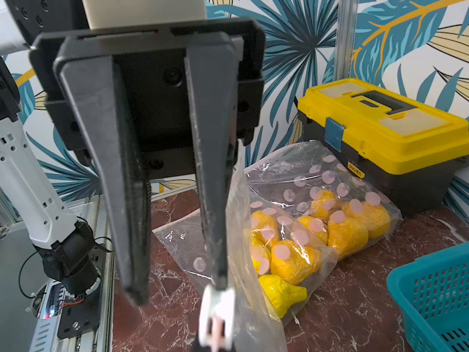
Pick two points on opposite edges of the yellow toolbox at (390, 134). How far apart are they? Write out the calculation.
Physical size: about 34.3 cm
Opposite edges: (324, 84), (451, 179)
Size in the image = sqrt((451 - 324)^2 + (179 - 84)^2) = 159 px
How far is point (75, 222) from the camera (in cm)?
47.1
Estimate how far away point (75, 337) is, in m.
0.48
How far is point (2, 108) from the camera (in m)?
0.35
